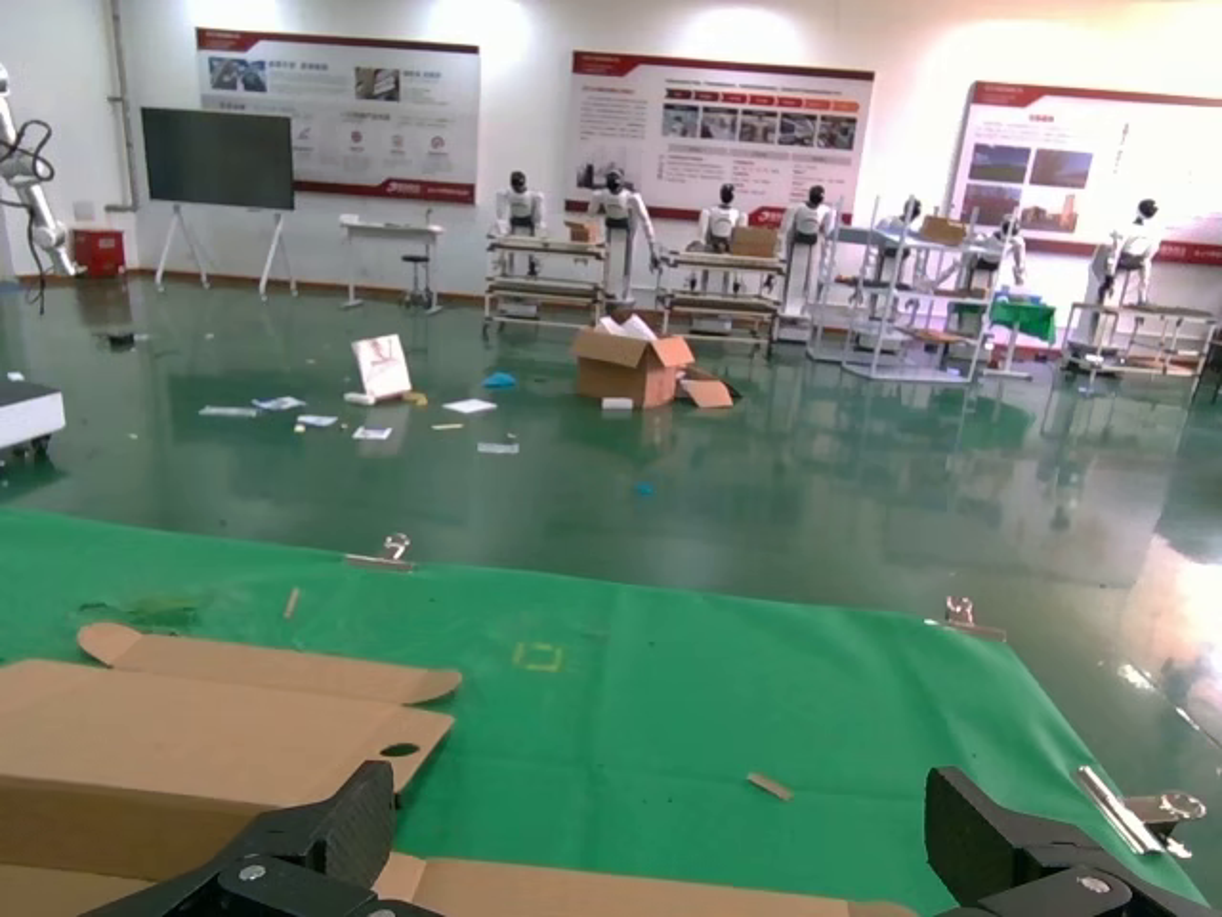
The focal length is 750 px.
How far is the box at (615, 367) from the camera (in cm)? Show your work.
Real span ≈ 57.7 cm
Opposite edges: (579, 364), (676, 374)
Apparent span = √((676 − 579)² + (374 − 364)²) = 98 px
Depth = focal length × real span ÷ apparent span = 750 × 57.7 ÷ 98 = 441.6 cm
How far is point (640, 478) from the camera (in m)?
3.39
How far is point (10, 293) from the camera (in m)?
5.80
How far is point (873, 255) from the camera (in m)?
5.39
